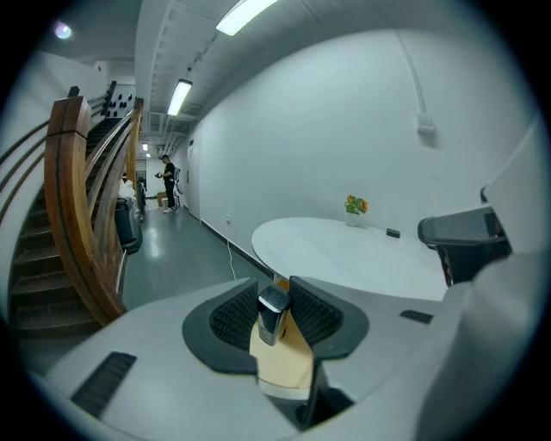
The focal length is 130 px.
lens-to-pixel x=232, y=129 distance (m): 1.4
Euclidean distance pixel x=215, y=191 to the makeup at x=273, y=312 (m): 2.0
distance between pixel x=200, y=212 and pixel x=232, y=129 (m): 1.7
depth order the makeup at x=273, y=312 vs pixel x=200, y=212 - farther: pixel x=200, y=212
